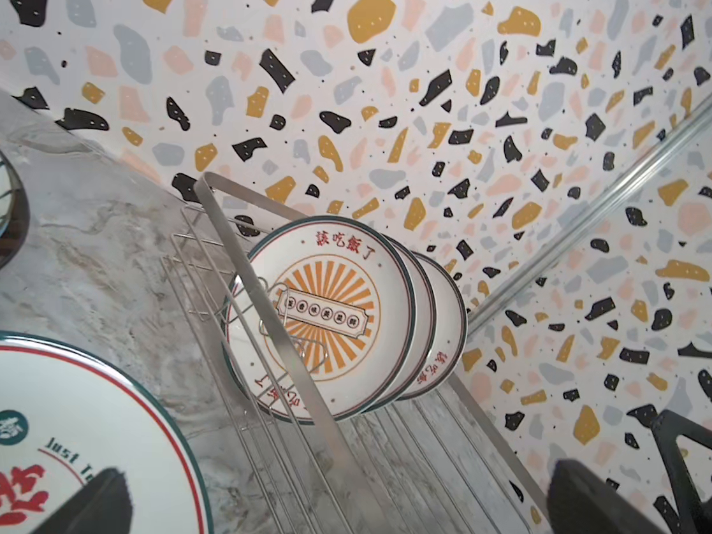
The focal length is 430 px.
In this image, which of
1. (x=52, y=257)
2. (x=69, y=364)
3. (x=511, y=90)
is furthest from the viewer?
(x=511, y=90)

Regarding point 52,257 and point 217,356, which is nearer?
point 52,257

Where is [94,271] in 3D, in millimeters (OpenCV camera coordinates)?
(-225, 4, 358)

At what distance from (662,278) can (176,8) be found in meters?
0.91

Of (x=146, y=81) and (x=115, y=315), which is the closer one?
(x=115, y=315)

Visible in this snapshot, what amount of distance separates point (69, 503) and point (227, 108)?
1.768 ft

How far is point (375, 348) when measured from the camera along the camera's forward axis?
14.91 inches

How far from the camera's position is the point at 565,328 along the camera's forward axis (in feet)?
2.95

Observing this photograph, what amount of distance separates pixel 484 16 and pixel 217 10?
0.37 m

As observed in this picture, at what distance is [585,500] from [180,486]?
248 mm

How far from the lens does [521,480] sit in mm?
497

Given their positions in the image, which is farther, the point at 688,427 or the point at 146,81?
the point at 146,81

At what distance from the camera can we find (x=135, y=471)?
251 mm

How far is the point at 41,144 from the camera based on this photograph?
0.41 meters

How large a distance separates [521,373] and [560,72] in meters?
0.55

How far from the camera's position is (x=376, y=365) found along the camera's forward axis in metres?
0.37

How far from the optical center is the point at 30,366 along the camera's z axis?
9.47 inches

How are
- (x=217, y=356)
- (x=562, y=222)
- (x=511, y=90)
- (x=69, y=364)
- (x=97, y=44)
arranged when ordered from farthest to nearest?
(x=562, y=222), (x=511, y=90), (x=97, y=44), (x=217, y=356), (x=69, y=364)

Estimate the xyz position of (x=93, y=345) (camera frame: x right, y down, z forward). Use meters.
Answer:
(-0.195, 0.054, 0.310)

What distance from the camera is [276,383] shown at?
36.3 centimetres

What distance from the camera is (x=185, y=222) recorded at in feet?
1.73

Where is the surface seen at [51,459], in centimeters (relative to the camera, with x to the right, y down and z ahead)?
(-16.7, 9.8, 23.1)

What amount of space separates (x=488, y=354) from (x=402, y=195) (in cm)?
43.1
